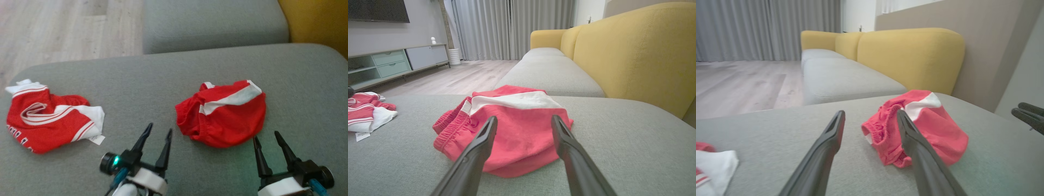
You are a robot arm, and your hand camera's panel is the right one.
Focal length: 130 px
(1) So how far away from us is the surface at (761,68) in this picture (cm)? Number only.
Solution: 222.6
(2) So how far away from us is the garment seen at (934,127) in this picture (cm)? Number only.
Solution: 23.5
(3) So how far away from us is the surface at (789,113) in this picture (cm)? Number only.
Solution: 34.5
